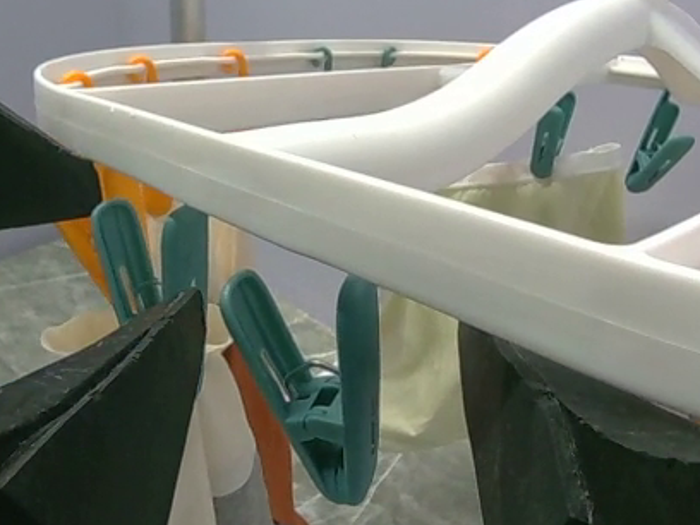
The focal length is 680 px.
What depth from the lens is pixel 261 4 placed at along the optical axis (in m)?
0.69

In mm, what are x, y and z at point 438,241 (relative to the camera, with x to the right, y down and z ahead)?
(13, -3, 101)

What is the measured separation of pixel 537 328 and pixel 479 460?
0.133 ft

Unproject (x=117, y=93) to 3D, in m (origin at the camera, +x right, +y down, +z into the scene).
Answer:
(-0.067, -0.049, 0.191)

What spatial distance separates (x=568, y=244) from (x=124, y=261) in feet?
0.41

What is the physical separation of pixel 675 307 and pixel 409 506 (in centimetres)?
54.9

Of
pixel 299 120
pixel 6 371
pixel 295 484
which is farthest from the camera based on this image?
pixel 6 371

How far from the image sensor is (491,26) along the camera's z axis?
1.752ft

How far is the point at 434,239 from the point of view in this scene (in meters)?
0.10

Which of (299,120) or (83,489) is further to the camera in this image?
(299,120)

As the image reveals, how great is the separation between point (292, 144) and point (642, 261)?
8.0 cm

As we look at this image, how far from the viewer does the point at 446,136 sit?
16.4cm

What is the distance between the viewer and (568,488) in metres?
0.07

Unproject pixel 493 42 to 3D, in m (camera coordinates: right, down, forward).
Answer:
(0.116, -0.179, 0.538)

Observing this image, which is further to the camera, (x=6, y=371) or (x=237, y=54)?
(x=6, y=371)

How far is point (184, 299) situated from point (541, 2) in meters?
0.45

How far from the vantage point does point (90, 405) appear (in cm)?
8.8

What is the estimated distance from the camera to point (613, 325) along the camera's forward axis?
85 millimetres

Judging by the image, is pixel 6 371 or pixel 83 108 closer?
pixel 83 108

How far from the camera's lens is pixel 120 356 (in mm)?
105

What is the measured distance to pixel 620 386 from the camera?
0.286 ft

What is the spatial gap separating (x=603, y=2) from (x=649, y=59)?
0.108 feet

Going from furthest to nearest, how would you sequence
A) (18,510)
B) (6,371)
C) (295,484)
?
(6,371) > (295,484) > (18,510)
